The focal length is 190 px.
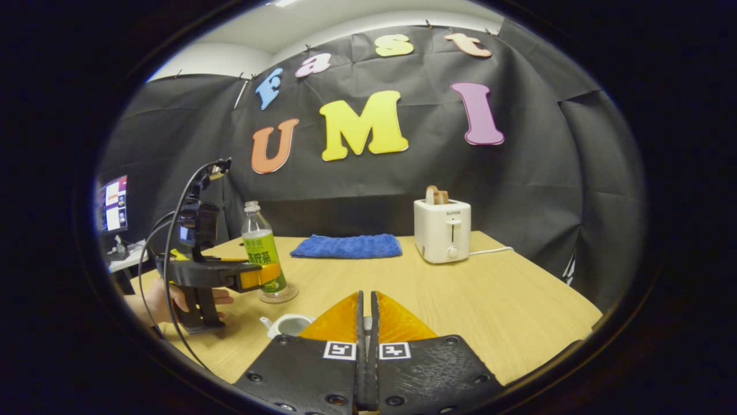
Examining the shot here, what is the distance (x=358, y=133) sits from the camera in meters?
0.648

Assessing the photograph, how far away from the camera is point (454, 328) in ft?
0.634

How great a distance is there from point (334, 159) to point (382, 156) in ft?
0.632

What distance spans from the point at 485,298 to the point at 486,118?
0.621m

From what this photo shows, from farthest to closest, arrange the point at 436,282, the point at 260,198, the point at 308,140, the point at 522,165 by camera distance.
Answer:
the point at 260,198
the point at 308,140
the point at 522,165
the point at 436,282

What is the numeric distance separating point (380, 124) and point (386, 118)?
0.111 feet

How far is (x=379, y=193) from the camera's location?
649 mm

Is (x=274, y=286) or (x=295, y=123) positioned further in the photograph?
(x=295, y=123)

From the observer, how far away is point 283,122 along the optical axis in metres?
0.748

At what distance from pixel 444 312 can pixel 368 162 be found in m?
0.582

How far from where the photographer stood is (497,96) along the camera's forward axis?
425mm

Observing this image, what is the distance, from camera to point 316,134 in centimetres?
70.0

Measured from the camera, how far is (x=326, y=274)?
41.7cm

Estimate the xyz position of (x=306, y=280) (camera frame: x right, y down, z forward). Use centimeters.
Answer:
(-14.9, 17.9, 38.2)

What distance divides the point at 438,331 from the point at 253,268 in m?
0.288

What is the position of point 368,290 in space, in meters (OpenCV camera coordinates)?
(-0.005, 0.178, 0.340)

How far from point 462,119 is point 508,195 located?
348 mm

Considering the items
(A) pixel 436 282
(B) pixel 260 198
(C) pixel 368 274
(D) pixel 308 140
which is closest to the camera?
(A) pixel 436 282

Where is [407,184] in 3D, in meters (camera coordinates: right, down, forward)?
(0.128, -0.111, 0.618)

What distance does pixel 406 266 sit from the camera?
44.0cm

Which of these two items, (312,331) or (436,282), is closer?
(312,331)

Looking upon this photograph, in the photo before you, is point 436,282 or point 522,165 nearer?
point 436,282

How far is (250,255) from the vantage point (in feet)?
0.841
